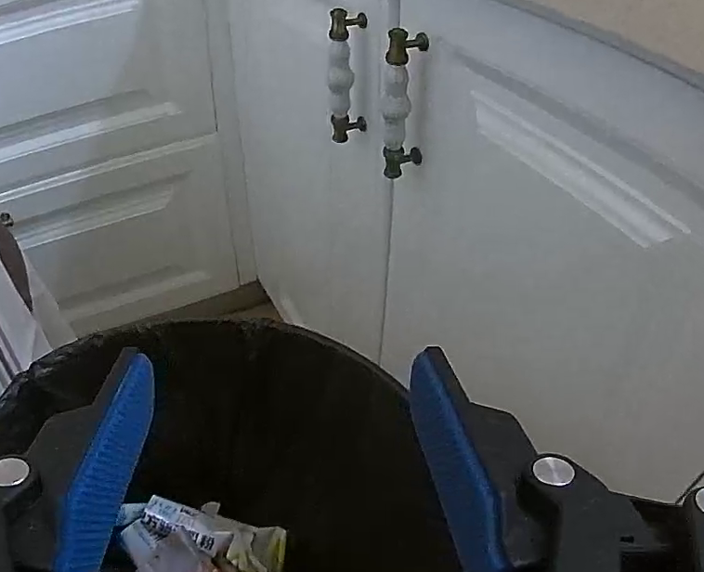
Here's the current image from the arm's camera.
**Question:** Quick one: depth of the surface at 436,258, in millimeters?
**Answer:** 461 mm or so.

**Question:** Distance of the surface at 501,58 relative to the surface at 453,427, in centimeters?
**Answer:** Just about 27.9 cm.

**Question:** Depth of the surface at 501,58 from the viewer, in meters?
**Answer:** 0.315 m.

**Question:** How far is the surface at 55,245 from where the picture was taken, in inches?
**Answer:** Around 30.8 in.

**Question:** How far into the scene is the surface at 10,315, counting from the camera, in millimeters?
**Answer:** Looks like 389 mm.

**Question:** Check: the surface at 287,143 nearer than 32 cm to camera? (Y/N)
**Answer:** N.

